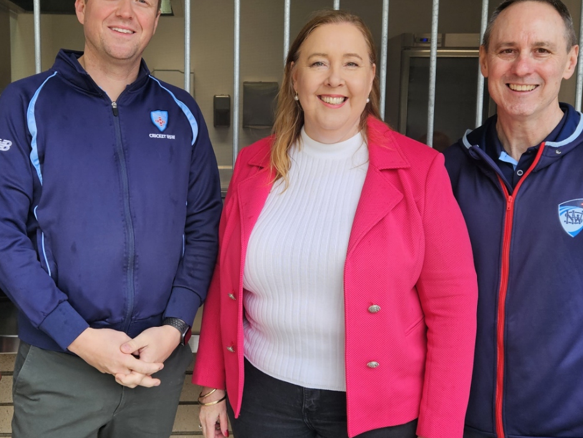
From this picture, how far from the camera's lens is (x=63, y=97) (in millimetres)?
1666

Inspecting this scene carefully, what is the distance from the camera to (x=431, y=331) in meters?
1.64

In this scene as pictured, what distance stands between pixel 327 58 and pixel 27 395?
3.82ft

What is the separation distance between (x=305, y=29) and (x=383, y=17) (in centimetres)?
56

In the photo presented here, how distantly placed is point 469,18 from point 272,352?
526 cm

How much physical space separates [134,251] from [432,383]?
79 cm

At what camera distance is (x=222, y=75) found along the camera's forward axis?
5.96m

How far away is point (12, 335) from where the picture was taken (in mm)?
1940

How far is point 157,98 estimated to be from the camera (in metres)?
1.78

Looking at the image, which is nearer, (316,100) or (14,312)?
(316,100)

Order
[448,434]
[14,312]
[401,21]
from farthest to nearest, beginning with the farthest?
[401,21] → [14,312] → [448,434]

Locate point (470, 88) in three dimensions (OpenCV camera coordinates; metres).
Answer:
(1.33, -0.99, 5.15)

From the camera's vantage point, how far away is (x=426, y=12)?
20.1ft

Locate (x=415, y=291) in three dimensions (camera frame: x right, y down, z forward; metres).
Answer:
(0.30, 0.17, 1.67)

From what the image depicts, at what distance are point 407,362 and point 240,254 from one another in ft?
1.56

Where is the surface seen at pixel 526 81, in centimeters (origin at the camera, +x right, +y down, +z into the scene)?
(56, -33, 165)

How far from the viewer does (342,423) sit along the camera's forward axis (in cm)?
164

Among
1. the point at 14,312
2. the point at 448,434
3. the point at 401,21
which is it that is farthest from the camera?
the point at 401,21

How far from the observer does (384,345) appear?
1.58 meters

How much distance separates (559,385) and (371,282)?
51 cm

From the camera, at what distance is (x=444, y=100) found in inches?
206

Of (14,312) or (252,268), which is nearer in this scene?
(252,268)
